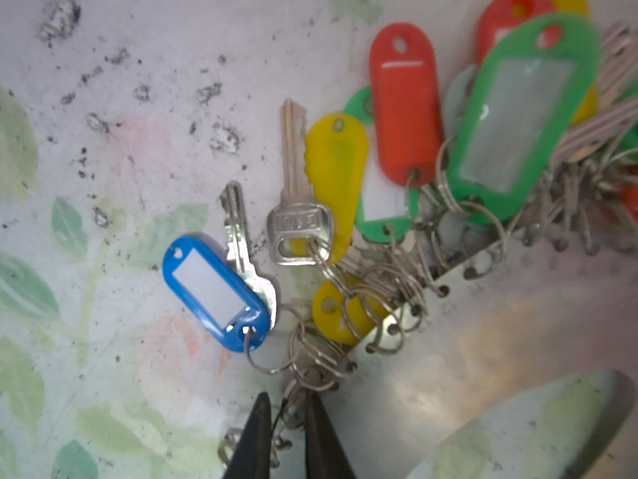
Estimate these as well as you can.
If the camera rolled a full turn around its lens axis, which side of the image would the green tag at [520, 120] be on, left or right?
A) left
B) right
B
After trading the spots of the blue tag at [216, 292] and the yellow tag at [337, 175], which way would the blue tag at [216, 292] have moved in the picture, right or left?
A) left
B) right
B
If I want to set a napkin beside the yellow tag at [337, 175] on the side facing the blue tag at [216, 292], which side of the yellow tag at [337, 175] is that in the image, right or left?
A) left
B) right
A
If we want the red tag at [405, 103] and the green tag at [520, 120] less likely to touch, which way should the red tag at [405, 103] be nudged sideways in the picture, right or left?
A) right
B) left
B
